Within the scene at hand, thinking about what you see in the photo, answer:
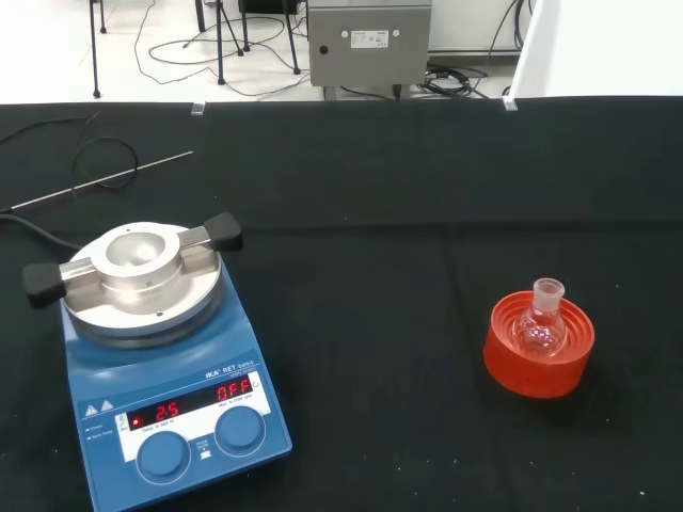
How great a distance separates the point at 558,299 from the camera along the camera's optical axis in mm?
592

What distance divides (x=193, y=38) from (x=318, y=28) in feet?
3.267

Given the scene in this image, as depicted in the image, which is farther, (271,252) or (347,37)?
(347,37)

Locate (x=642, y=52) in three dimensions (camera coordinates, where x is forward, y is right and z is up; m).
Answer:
(1.317, 0.597, 0.410)

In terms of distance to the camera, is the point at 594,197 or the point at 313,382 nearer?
the point at 313,382

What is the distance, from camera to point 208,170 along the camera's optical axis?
0.898m

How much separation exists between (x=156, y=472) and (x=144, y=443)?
1.08 inches

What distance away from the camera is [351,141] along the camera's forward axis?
961mm

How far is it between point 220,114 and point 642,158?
62.7 centimetres

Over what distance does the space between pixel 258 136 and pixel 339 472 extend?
0.563 metres

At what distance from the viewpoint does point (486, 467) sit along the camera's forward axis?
55.9 centimetres

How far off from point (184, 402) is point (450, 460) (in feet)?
0.764

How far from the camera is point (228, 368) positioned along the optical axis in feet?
1.871

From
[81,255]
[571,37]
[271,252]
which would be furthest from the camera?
[571,37]

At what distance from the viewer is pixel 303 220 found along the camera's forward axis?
2.678ft

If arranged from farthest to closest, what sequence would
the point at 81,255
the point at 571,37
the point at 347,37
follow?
the point at 347,37 → the point at 571,37 → the point at 81,255

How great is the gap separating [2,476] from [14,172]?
48.0cm

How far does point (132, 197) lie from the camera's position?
0.848 metres

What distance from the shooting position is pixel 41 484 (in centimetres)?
54.4

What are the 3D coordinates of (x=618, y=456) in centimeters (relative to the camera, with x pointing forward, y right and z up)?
(57.0, 23.7, -17.3)

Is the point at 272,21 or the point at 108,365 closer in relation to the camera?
the point at 108,365

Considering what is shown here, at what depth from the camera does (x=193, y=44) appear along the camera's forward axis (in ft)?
9.574

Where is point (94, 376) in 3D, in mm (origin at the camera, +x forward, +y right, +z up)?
(561, -213, -102)
